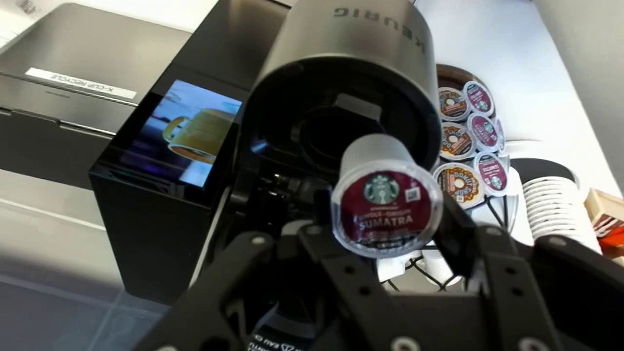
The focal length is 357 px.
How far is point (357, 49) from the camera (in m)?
0.180
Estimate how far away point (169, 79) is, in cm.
29.6
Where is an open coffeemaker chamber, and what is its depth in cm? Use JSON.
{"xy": [332, 132], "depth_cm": 22.2}
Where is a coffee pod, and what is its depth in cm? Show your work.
Location: (388, 207)
Opposite edges: (336, 184), (442, 216)
Size in pixels = √((442 - 336)² + (216 - 184)²) = 111 px
Actual size ≈ 4.6 cm
Depth = focal length · actual size / size in pixels = 357 · 4.6 / 111 = 14.8 cm
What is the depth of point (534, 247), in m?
0.122
